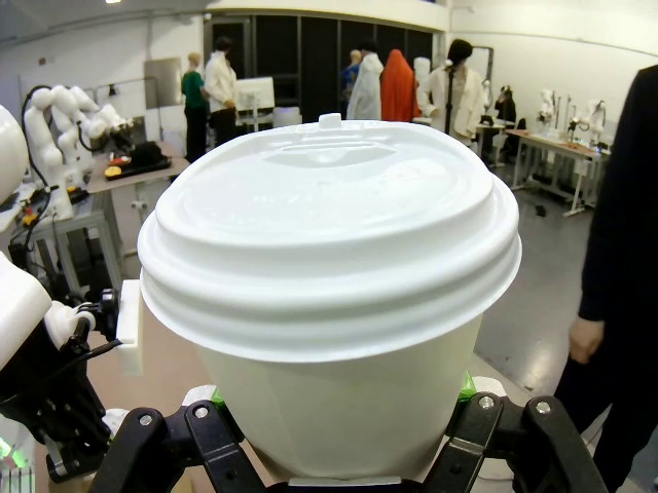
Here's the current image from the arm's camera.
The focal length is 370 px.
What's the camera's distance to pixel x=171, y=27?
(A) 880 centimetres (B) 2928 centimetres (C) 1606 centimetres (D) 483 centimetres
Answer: D
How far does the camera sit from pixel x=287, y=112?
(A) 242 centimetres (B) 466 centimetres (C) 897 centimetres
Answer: B
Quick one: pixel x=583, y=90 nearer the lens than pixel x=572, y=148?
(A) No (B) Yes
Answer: A
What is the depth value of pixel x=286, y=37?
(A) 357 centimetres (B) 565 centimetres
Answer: B
